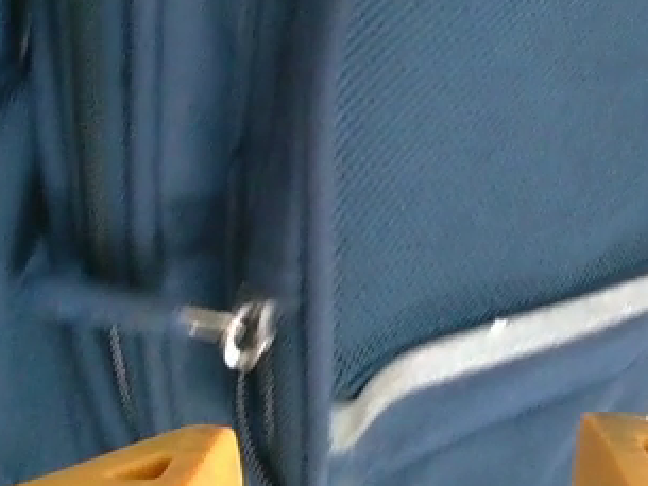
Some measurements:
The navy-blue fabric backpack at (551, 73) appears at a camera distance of 18 cm.
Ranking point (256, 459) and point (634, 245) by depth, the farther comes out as point (634, 245).
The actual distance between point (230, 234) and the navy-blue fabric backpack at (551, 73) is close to 8 cm.
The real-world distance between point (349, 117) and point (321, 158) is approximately 1 cm.
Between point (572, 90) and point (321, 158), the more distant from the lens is point (572, 90).
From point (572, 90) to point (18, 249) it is 12 cm.
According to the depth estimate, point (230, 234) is 15 cm from the camera.
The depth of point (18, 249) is 15 cm.
